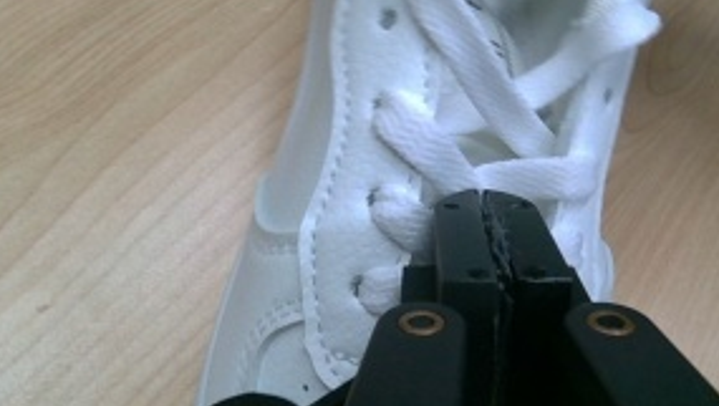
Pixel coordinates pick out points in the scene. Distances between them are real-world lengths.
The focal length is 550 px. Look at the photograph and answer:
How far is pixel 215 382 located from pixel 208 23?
11.8cm

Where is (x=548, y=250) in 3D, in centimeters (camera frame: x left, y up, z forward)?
(-3.0, -0.8, 8.4)

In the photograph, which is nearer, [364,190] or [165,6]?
[364,190]

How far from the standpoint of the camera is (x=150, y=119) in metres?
0.175

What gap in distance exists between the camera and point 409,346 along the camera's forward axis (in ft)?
0.214

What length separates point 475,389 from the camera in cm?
7.6

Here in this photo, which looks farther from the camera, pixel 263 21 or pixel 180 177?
pixel 263 21

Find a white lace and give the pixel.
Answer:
(420, 139)

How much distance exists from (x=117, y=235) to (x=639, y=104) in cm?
21.0

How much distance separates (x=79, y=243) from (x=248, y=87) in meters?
0.070

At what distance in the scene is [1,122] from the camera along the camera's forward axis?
0.542ft

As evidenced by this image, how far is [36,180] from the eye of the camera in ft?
0.528

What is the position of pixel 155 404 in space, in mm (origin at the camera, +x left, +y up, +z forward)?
(52, -52, 145)

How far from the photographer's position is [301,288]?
106mm

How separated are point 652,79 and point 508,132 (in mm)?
173

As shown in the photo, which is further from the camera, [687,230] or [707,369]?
[687,230]

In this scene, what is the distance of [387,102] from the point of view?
104mm

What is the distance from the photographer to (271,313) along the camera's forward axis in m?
0.112
